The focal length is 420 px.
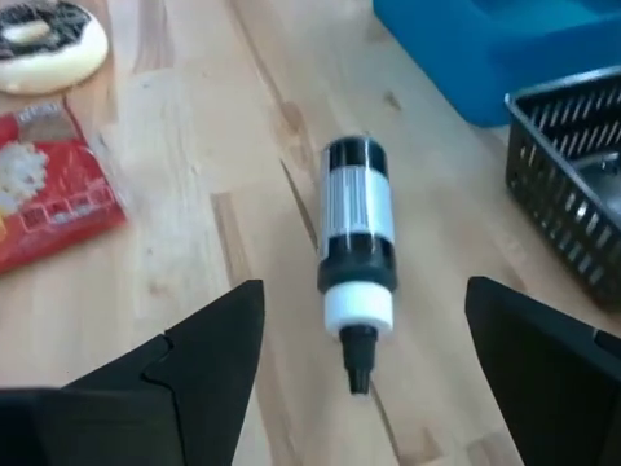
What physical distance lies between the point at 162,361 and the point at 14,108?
0.291 m

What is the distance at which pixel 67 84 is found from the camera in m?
0.285

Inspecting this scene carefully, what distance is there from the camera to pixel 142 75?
29.8 centimetres

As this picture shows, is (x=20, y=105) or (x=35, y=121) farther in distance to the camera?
(x=20, y=105)

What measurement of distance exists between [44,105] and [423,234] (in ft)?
0.750

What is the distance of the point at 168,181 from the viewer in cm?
24.0

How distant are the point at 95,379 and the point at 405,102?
10.03 inches

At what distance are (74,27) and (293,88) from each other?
0.487ft

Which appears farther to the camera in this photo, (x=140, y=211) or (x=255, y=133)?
(x=255, y=133)

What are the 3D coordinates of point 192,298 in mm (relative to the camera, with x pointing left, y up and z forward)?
(54, -30, 198)

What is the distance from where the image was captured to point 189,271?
0.677 ft

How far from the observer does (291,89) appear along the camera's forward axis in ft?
0.933

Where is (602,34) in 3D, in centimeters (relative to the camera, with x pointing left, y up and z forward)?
(-15.6, 10.6, 21.2)

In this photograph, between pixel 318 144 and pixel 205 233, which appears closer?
pixel 205 233

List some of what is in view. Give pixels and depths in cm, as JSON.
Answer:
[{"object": "small bottle", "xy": [357, 253], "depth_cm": 16.8}]

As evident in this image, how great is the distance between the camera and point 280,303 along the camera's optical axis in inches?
7.65

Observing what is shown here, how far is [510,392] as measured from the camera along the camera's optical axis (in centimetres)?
8.4

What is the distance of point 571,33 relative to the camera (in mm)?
203
